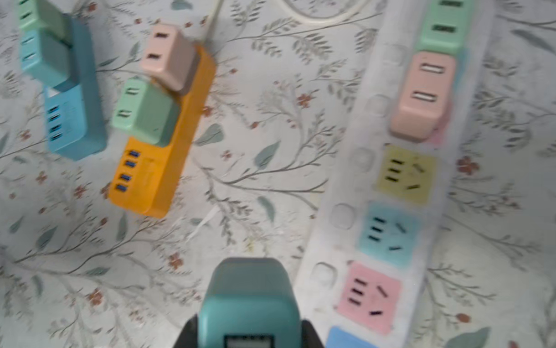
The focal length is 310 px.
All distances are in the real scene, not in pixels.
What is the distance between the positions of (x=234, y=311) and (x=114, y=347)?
0.26 m

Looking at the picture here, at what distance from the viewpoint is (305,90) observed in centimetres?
28.8

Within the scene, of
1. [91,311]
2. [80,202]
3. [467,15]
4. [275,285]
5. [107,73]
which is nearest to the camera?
[275,285]

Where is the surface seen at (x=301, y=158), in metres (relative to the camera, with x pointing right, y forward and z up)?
(0.019, 0.275, 0.013)

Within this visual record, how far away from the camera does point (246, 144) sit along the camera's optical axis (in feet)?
0.94

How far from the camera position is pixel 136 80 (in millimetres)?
232

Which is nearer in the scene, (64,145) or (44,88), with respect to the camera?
(64,145)

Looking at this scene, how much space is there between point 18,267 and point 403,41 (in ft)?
1.39

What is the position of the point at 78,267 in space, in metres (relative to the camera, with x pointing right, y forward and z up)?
(-0.200, 0.293, -0.088)

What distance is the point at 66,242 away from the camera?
30.1 centimetres

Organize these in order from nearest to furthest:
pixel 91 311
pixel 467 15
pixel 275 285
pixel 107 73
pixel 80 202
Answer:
pixel 275 285 < pixel 467 15 < pixel 91 311 < pixel 80 202 < pixel 107 73

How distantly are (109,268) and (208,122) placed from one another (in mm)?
164

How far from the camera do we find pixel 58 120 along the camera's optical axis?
0.30 metres

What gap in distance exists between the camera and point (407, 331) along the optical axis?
8.17 inches

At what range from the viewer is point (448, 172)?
0.732 feet

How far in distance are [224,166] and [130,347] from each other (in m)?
0.17

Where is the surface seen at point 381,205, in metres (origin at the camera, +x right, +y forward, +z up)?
(0.072, 0.226, -0.021)

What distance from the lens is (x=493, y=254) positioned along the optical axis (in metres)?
0.23

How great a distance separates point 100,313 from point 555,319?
0.35 m

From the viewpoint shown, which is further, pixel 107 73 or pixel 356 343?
pixel 107 73

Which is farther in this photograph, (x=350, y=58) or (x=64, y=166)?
(x=64, y=166)

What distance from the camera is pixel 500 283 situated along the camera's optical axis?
23.1 centimetres

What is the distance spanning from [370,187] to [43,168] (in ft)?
1.14
